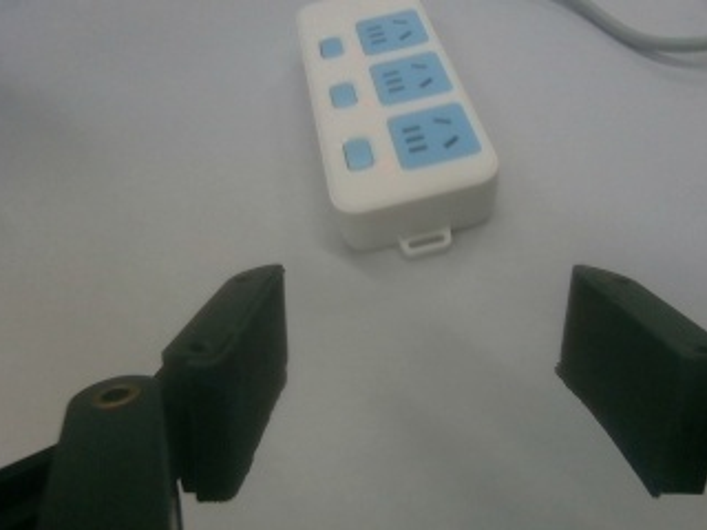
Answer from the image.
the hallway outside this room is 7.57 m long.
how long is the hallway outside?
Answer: the hallway is 7.57 m long.
Please tell me the depth of pixel <89, 204> as seen from the camera. Answer in cm. Roughly is fine.
Answer: 26
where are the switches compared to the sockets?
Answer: each switch is next to a socket, on its left.
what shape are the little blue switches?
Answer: they're small squares with rounded corners.
Can you tell how far pixel <650, 230> is from the camera? Answer in cm. Roughly is fine.
Answer: 20
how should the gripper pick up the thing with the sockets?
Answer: grip it across its long sides, keep off the switches
Am I right that pixel <595, 283> is closer to the camera than the strip at <396, 118>, or not?
Answer: yes
Say which is nearer to the lens: pixel <153, 54> or pixel <409, 69>.
Answer: pixel <409, 69>
